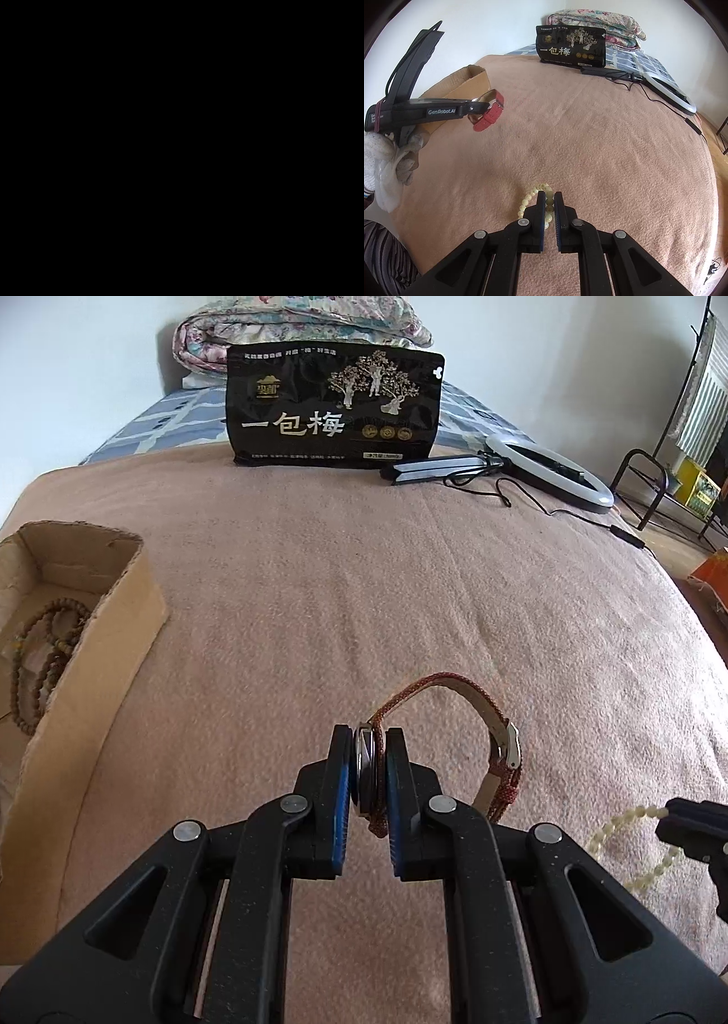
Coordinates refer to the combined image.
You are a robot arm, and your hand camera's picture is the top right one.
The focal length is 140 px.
- Range to the spot at pixel column 637, row 148 in centimeters?
- 19.8 cm.
- How far into the scene is the spot at pixel column 635, row 235, counting from the camera in centimeters?
- 12.8 cm.
- What's the z-distance of the spot at pixel column 466, row 87 from the camera in centimeters?
- 25.8 cm.
- nearer the camera? the spot at pixel column 555, row 101 or the spot at pixel column 619, row 164
- The spot at pixel column 619, row 164.
- I wonder if the spot at pixel column 601, row 131 is further away from the camera than the spot at pixel column 447, row 213.
- Yes.
- Let me check the distance from the spot at pixel column 601, row 131 to the spot at pixel column 466, row 87. (in centimeters)
- 31.0 cm.
- Find the distance between the spot at pixel column 635, row 235 and the spot at pixel column 447, row 213. (in centimeters)
- 25.7 cm.
- Measure the straight-line distance from the spot at pixel column 637, row 148 to the spot at pixel column 555, row 101. (in centimeters)
- 18.4 cm.
